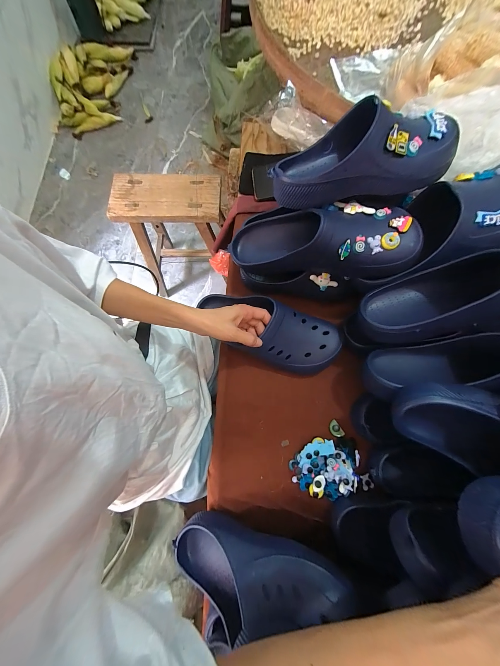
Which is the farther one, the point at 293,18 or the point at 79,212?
the point at 79,212

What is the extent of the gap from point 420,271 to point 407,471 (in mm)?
338

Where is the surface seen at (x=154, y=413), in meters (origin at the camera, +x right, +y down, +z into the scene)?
(-0.145, 0.122, 0.350)

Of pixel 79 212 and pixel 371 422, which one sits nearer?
pixel 371 422

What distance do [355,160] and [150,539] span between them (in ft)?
3.396

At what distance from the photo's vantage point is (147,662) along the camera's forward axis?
17.7cm

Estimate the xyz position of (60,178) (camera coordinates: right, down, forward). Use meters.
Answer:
(-1.247, -1.021, 1.523)

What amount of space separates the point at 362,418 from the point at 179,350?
0.378 meters

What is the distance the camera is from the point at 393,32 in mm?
624

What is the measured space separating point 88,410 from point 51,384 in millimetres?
59

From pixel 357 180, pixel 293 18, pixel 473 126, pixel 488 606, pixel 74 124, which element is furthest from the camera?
pixel 74 124

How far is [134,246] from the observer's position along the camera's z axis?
1.297 meters

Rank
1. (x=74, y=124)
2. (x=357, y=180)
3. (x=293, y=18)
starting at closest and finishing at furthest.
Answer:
(x=357, y=180)
(x=293, y=18)
(x=74, y=124)

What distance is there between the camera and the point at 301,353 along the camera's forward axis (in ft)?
1.373

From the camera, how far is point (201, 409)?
1.762 ft

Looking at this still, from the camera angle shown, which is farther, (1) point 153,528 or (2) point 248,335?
(1) point 153,528

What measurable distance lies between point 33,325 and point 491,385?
51.6 centimetres

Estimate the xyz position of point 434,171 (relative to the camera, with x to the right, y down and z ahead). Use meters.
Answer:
(0.256, -0.224, 0.321)

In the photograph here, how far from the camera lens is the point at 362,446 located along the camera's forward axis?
43.2 cm

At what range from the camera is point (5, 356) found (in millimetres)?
161

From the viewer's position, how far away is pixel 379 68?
0.617 m

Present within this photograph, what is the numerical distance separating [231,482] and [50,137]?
2437mm

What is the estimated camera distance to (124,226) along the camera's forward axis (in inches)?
53.90
